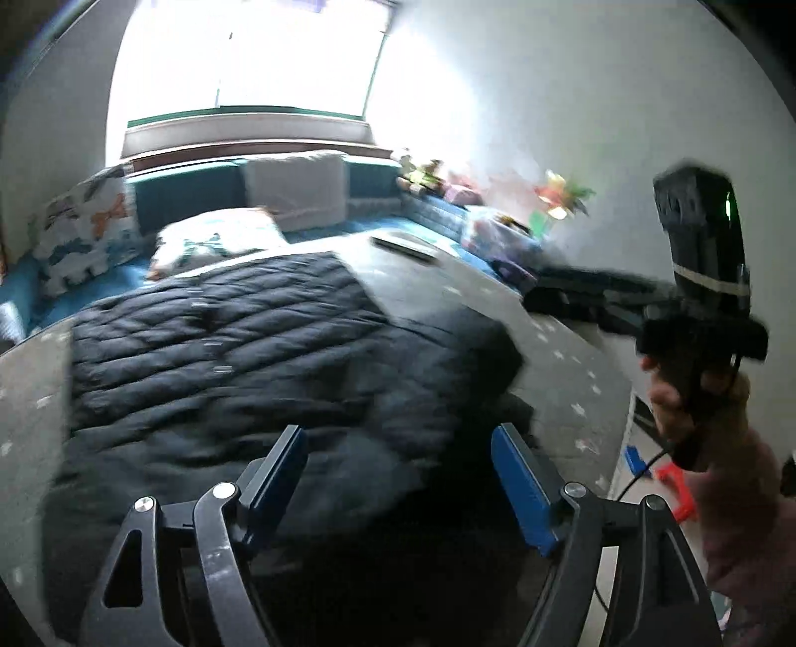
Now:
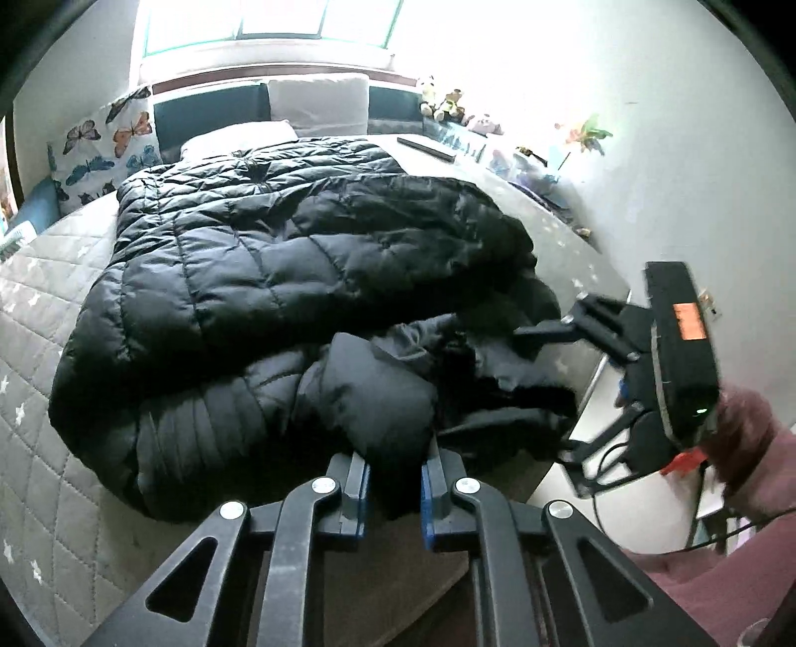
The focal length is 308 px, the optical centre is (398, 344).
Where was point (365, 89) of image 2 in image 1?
[341, 168]
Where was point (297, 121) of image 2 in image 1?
[274, 205]
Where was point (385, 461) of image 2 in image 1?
moved
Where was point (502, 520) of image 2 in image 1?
on the gripper
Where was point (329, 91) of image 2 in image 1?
[302, 171]
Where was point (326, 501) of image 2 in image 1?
on the gripper
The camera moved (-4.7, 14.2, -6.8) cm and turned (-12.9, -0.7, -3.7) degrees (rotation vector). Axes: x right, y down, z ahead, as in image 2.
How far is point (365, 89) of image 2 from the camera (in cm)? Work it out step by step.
Same point in image 1: (341, 168)
Lens distortion: too large to triangulate
Depth by eye ≈ 129.3 cm
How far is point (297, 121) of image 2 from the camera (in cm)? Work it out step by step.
Same point in image 1: (274, 205)
Lens distortion: too large to triangulate
Depth by eye ≈ 123.6 cm
